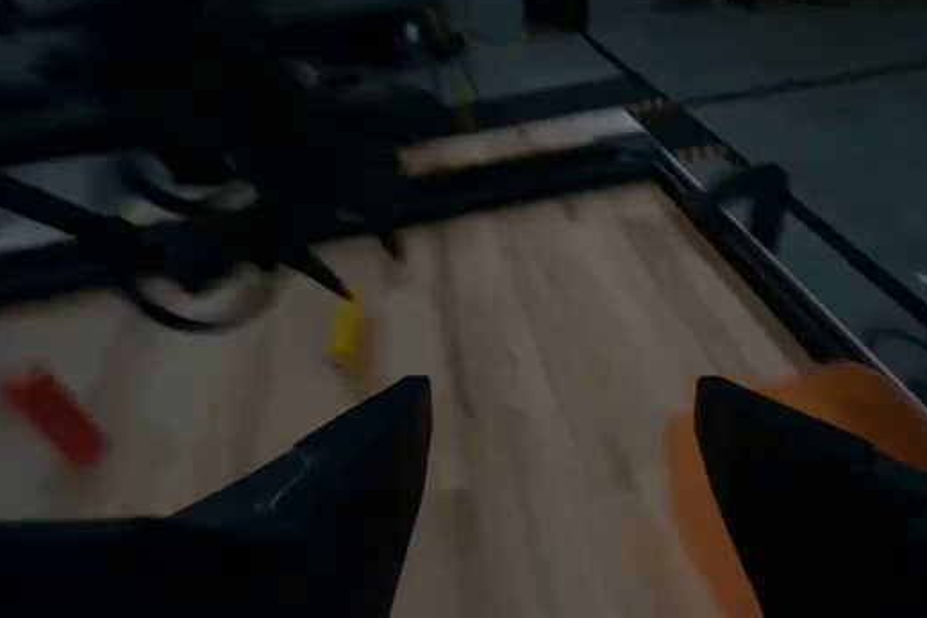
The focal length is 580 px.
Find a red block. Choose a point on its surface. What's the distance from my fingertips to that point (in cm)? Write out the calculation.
Where the fingertips would meet: pixel (567, 398), depth ≈ 10.9 cm
Red block: pixel (52, 413), depth ≈ 36.0 cm
Forward = object depth - fingertip depth = 36.0 - 10.9 = 25.1 cm
Right of the fingertips ≈ -29.8 cm
Down from the fingertips ≈ 5.3 cm
Distance = √(forward² + right² + down²) = √(25.1² + (-29.8)² + 5.3²) = 39.3 cm
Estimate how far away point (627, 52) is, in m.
3.356
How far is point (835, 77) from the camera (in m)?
2.859
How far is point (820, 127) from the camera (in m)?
2.458
